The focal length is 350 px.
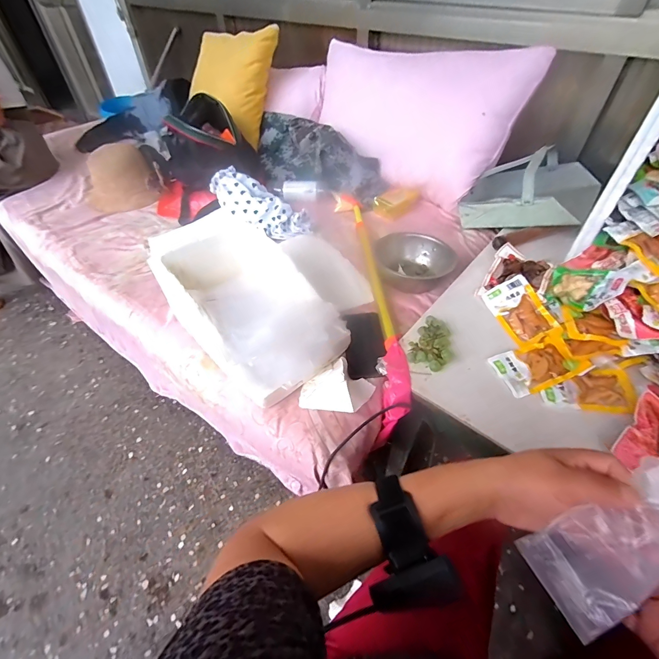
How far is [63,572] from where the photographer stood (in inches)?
31.04

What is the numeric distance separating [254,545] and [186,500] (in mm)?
740

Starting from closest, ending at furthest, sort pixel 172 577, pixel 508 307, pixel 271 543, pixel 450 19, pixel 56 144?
pixel 271 543, pixel 508 307, pixel 172 577, pixel 450 19, pixel 56 144

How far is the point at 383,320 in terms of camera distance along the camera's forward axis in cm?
71.5

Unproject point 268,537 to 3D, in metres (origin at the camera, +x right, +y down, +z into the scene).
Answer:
(-0.049, 0.166, 0.279)

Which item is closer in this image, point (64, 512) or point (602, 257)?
point (602, 257)

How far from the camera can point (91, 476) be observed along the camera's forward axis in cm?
93.4

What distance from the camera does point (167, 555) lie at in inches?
32.21

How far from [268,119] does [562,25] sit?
80.8cm

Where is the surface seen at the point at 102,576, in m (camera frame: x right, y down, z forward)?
(-0.510, 0.555, 0.784)

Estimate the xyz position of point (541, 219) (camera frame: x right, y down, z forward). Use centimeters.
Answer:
(49.4, -25.6, 81.3)

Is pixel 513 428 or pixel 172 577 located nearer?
pixel 513 428

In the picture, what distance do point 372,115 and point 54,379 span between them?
1.33m

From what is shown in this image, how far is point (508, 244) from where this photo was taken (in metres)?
0.79

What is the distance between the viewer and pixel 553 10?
848 mm

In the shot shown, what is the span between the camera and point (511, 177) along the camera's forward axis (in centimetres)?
99.4

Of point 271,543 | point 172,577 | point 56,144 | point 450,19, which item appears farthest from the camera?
point 56,144

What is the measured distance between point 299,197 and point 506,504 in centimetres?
99.4

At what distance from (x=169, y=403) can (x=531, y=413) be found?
981 mm

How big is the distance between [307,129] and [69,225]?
0.77m

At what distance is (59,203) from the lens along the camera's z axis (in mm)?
1127

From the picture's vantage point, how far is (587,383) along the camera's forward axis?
0.56 m
